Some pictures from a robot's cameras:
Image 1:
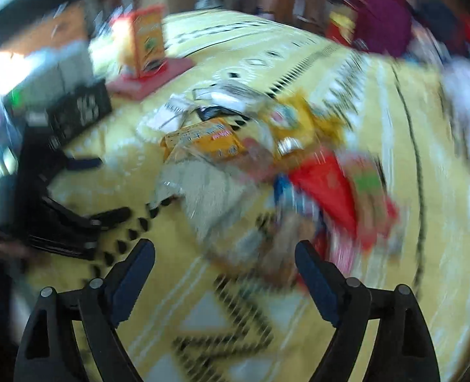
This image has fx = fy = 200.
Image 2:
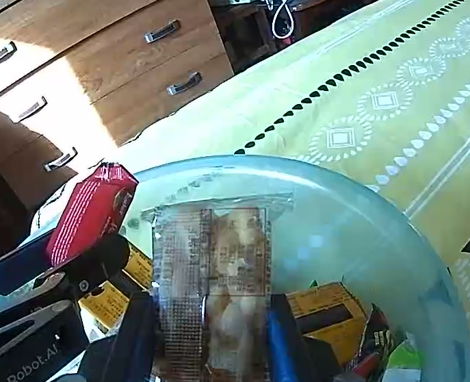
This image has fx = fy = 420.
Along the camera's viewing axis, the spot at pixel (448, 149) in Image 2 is 441 millimetres out.
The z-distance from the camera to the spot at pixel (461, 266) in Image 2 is 335 millimetres.
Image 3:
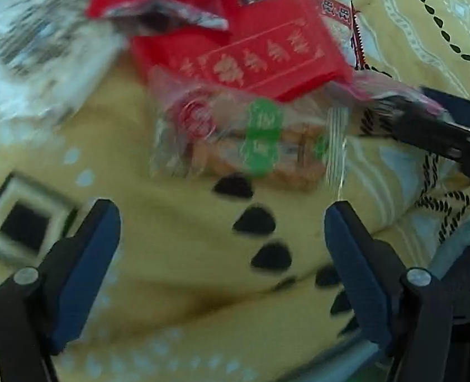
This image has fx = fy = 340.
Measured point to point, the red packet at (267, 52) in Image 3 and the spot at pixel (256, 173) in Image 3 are 63 millimetres apart.
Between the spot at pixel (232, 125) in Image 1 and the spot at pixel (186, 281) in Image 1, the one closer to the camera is the spot at pixel (186, 281) in Image 1.
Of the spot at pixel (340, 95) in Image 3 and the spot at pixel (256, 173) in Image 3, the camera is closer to the spot at pixel (256, 173) in Image 3.
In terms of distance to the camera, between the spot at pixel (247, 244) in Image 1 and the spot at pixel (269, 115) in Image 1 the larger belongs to the spot at pixel (269, 115) in Image 1.
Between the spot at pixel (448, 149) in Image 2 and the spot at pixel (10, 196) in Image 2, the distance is 1108 millimetres.
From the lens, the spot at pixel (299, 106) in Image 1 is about 187 millimetres away.
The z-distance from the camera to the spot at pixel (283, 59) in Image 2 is 683 millimetres.
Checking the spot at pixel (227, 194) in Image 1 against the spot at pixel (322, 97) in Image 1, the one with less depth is the spot at pixel (227, 194) in Image 1.
